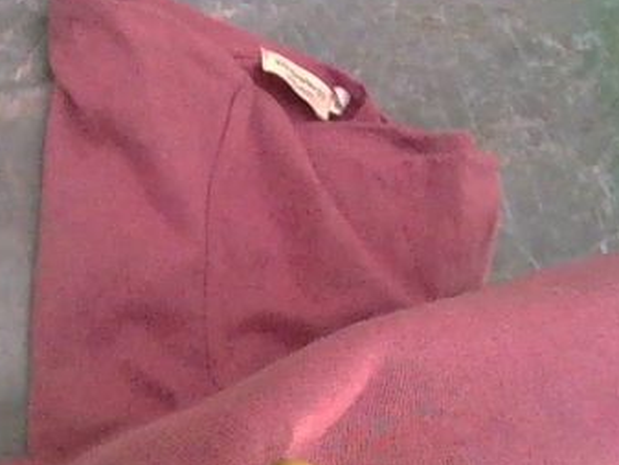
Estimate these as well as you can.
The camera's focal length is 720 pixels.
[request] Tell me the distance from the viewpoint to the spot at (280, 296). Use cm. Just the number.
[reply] 28.6
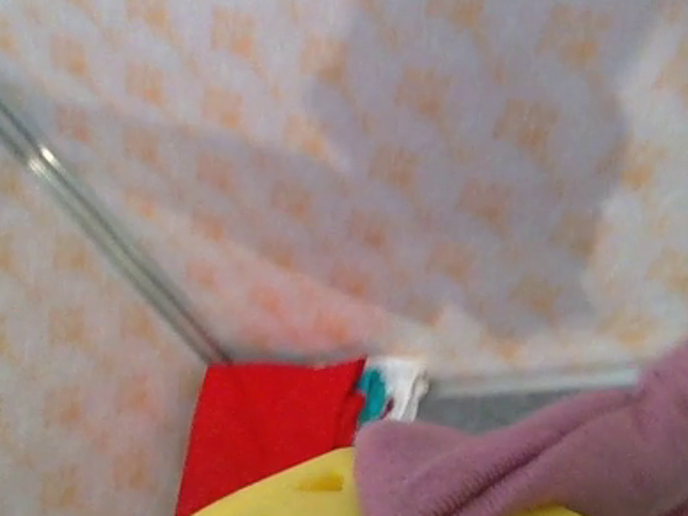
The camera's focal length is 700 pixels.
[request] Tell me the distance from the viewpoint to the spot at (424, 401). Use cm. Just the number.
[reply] 83.0
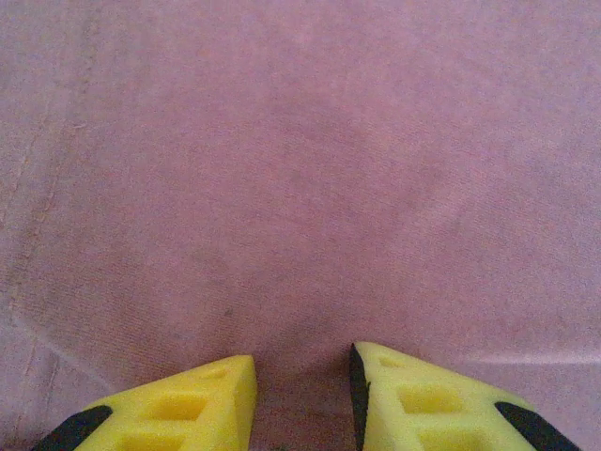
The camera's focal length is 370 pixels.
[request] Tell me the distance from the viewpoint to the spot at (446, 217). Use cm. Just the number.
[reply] 9.2
